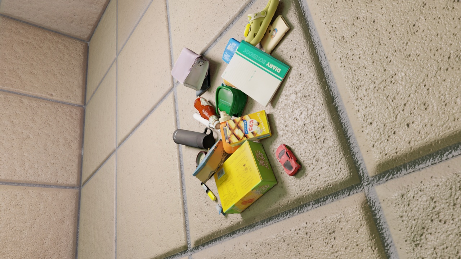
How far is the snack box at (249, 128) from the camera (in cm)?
108.2
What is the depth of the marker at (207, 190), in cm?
127.7
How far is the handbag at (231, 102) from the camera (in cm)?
121.5
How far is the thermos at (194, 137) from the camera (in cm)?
138.3
